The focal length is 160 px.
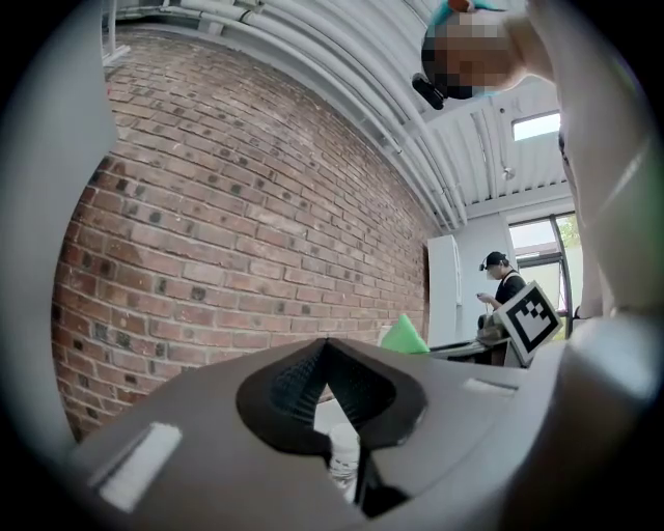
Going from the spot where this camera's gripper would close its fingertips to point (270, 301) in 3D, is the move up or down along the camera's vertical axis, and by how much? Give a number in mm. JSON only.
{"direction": "down", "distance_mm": 72}

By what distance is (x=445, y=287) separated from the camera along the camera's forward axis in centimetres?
133.6

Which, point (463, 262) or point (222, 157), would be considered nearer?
point (222, 157)

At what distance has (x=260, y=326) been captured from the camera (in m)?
0.464

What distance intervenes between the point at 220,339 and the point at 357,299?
24.12 inches

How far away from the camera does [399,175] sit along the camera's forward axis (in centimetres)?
151.3

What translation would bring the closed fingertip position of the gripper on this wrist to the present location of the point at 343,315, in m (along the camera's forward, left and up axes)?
(0.596, -0.052, -0.188)

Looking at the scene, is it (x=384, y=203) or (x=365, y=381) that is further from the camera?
(x=384, y=203)

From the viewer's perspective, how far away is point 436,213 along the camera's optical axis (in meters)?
2.429

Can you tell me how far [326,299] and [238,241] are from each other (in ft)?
1.328

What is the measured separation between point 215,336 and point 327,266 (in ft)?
1.599

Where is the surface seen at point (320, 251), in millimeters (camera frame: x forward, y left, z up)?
(662, 47, 53)

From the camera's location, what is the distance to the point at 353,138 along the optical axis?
100.4 cm

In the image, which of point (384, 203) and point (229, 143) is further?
point (384, 203)

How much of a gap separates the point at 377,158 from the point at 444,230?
7.697ft

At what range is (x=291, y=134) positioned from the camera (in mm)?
629

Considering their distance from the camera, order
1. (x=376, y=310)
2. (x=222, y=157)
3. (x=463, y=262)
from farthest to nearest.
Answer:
(x=463, y=262) → (x=376, y=310) → (x=222, y=157)

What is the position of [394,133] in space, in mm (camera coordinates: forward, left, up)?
(1124, -579, 1192)

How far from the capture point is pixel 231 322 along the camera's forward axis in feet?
1.344

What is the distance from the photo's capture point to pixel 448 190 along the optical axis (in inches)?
76.16

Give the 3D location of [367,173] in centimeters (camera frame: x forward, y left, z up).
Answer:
(103.6, -26.8, 66.0)

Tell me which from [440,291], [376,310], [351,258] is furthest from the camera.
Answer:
[440,291]

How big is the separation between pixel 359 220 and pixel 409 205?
1013 millimetres

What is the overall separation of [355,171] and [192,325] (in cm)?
112.2

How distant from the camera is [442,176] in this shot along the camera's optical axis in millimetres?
1751

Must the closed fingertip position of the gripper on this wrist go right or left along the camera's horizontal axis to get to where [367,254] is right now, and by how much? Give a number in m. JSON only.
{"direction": "right", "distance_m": 0.204}

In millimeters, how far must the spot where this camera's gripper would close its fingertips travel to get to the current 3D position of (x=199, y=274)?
460
